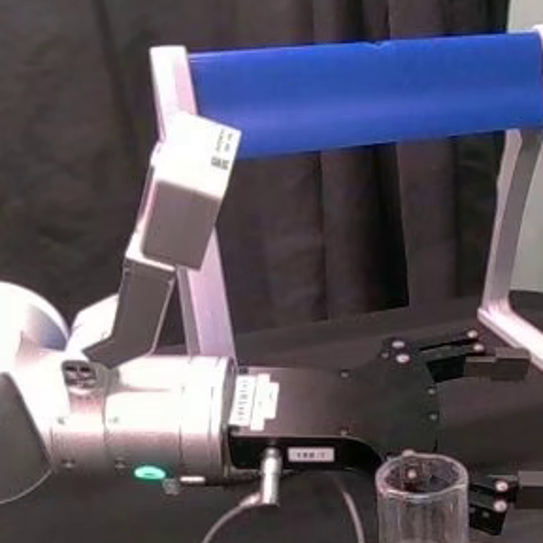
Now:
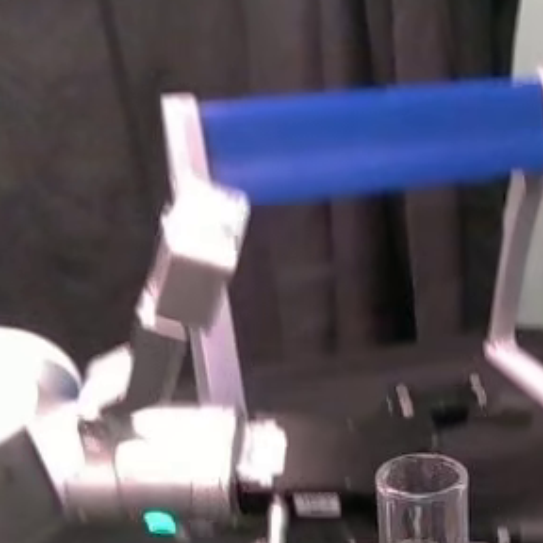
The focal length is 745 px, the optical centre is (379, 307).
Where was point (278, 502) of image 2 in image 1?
[271, 455]
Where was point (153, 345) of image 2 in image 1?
[141, 287]
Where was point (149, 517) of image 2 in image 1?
[139, 469]
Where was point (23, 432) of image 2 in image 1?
[5, 377]
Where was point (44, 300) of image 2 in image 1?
[30, 267]
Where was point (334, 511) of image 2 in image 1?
[329, 462]
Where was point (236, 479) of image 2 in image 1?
[227, 430]
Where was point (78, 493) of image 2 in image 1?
[64, 441]
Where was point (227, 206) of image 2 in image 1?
[216, 129]
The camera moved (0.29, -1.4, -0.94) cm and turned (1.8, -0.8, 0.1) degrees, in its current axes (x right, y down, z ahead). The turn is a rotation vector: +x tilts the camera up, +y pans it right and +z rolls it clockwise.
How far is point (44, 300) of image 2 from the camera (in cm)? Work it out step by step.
In image 1: (30, 267)
Lens distortion: small
Without the rotation = (30, 267) rotated by (-1.8, 0.8, -0.1) degrees = (43, 291)
Parallax in y = 291 - 300 = -9 px, too small to triangulate
Estimated depth ≈ 117.0 cm
